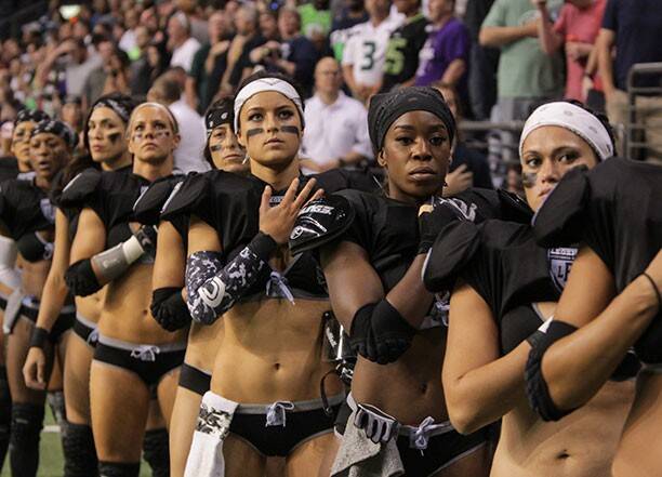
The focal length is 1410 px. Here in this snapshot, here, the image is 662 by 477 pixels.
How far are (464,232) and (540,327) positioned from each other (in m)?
0.30

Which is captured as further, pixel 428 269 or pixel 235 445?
pixel 235 445

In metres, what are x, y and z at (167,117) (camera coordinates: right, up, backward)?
(-0.72, 0.54, -6.25)

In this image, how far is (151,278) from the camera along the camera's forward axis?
20.0 feet

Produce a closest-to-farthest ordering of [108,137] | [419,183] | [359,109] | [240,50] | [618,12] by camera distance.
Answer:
[419,183] < [108,137] < [618,12] < [359,109] < [240,50]

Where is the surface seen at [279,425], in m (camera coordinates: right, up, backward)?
(-0.17, -0.63, -4.72)

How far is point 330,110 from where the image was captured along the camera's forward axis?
1053 centimetres

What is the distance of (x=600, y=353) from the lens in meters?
2.72

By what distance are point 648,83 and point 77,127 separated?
13.6ft

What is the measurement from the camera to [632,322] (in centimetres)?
269

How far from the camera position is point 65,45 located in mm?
18078

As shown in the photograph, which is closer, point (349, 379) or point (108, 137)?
point (349, 379)

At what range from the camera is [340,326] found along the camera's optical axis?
4535 millimetres

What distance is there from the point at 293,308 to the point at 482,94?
20.9ft

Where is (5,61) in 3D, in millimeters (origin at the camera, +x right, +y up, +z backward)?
(-5323, 2905, -23141)

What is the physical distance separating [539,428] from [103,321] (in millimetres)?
3266

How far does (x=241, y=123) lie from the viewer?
505 cm

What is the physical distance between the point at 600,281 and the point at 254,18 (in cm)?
1061

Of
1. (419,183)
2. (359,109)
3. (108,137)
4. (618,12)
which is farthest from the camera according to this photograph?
(359,109)

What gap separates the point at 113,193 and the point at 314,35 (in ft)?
22.1

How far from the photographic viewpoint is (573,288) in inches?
113

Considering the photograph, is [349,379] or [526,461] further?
[349,379]

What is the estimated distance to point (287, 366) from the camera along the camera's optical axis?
4754 mm
